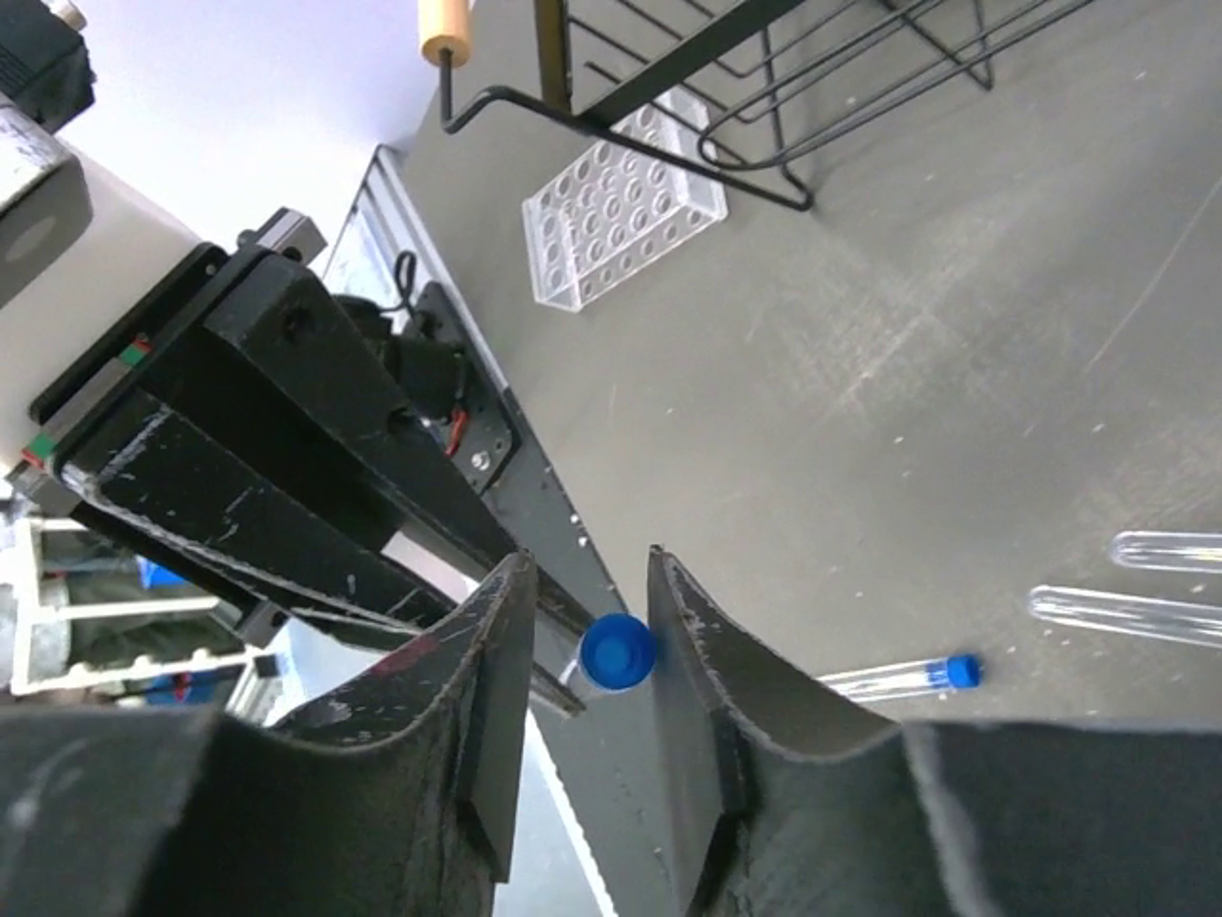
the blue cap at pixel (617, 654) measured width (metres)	0.013
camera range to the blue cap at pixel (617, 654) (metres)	0.127
